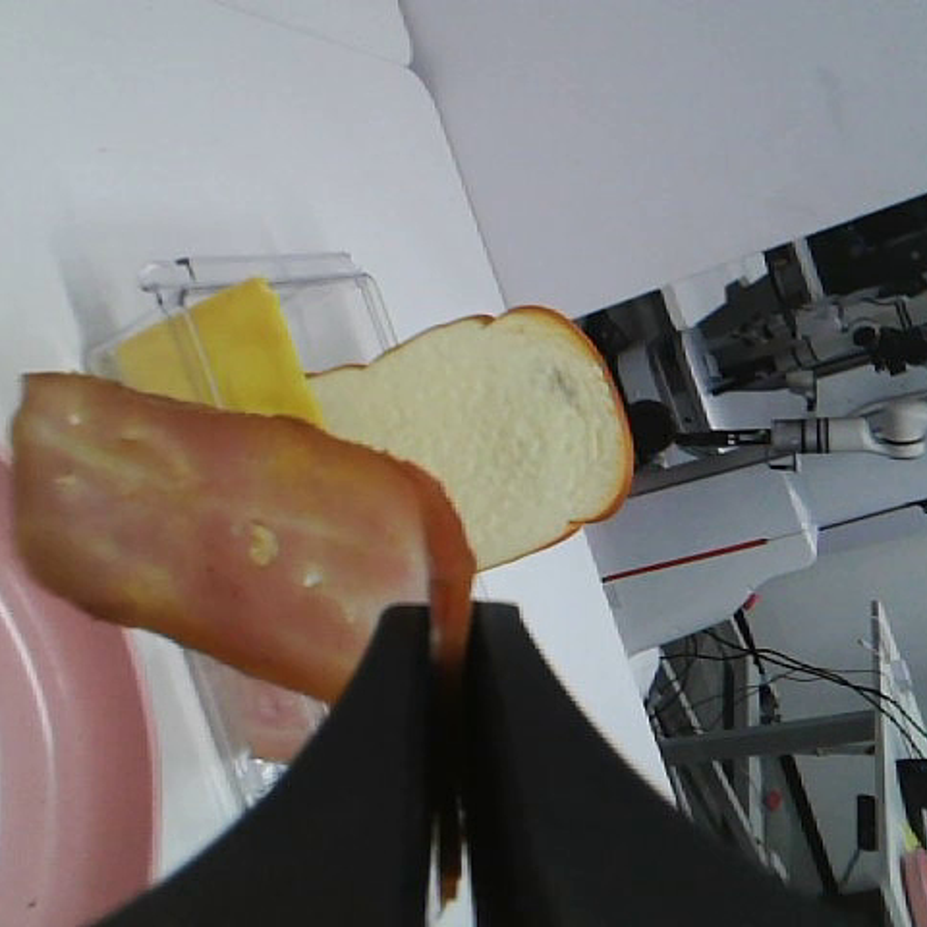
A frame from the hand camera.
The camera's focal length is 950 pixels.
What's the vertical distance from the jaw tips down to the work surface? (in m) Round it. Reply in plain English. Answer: I'd estimate 0.18 m.
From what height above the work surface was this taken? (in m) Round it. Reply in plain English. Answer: It's 0.24 m up.
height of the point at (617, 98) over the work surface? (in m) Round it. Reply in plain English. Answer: It's 0.12 m up.
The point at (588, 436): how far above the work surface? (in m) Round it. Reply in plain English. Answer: It's 0.12 m up.
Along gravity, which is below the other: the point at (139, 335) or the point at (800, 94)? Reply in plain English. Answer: It's the point at (139, 335).
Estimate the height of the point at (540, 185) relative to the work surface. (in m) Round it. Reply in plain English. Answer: It's 0.05 m up.
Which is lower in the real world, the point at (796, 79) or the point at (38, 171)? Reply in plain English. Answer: The point at (38, 171) is lower.
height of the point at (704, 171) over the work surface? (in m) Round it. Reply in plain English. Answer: Its height is 0.16 m.
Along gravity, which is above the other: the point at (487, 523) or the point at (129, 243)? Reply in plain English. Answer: The point at (487, 523) is higher.
